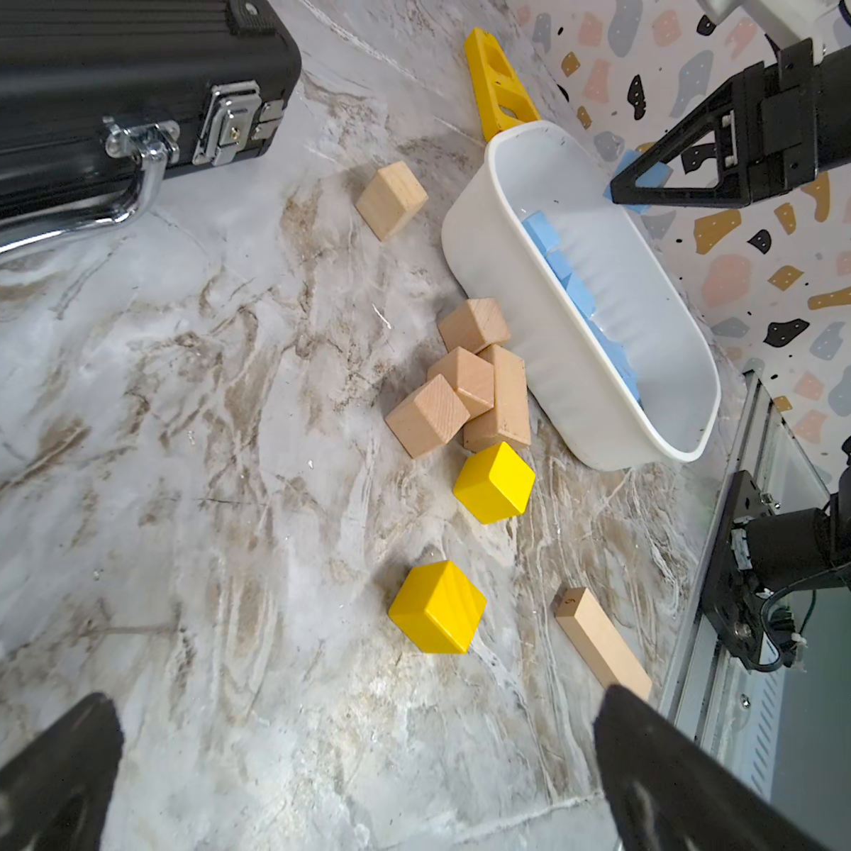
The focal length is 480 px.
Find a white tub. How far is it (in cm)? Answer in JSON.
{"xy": [537, 172], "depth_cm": 39.5}
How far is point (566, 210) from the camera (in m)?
0.41
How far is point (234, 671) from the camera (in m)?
0.19
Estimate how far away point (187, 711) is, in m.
0.18
